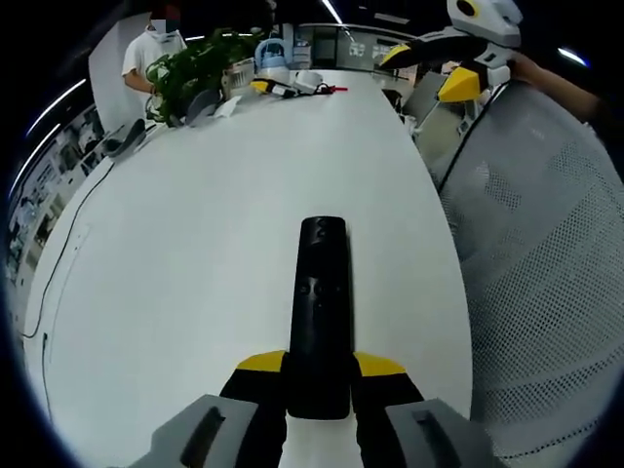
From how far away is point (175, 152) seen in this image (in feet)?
0.959

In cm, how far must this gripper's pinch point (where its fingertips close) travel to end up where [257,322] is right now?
4.6

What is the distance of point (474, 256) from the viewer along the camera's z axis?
17.2cm

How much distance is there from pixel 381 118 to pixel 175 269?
1.512 ft

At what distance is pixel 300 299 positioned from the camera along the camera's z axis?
0.123m

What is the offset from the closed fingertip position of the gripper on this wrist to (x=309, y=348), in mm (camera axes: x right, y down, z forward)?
(-5, 2, -20)

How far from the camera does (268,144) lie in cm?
27.8

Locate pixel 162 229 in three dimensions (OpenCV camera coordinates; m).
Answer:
(-0.186, -0.027, 0.183)

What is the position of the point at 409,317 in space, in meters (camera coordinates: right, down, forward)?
(0.065, 0.049, 0.140)

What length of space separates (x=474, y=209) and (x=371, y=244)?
13.2 centimetres

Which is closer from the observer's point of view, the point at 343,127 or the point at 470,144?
the point at 470,144

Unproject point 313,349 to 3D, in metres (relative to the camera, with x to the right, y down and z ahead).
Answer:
(-0.006, 0.053, 0.104)

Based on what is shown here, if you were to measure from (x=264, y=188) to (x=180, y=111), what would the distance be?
0.473 meters

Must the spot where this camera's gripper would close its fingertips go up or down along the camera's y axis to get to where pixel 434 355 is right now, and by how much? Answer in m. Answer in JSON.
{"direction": "down", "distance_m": 0.025}

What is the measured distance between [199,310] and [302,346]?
92mm

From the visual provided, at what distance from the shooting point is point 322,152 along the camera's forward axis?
0.263m

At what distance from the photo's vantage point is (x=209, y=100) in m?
0.339

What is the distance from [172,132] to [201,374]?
1.959 feet

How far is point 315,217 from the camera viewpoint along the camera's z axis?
0.154 metres

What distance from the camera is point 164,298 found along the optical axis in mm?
140

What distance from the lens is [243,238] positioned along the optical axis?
17.7 centimetres

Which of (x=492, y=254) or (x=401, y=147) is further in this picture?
(x=401, y=147)

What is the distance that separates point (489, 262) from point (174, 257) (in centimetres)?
30.7

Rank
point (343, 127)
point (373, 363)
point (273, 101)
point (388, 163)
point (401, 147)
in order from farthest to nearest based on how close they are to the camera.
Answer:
point (273, 101)
point (343, 127)
point (401, 147)
point (388, 163)
point (373, 363)

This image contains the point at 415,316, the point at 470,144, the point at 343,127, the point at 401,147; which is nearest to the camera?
the point at 415,316

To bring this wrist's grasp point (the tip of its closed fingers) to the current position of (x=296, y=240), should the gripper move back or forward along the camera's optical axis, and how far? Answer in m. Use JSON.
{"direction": "forward", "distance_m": 0.053}

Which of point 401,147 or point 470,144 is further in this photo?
point 401,147
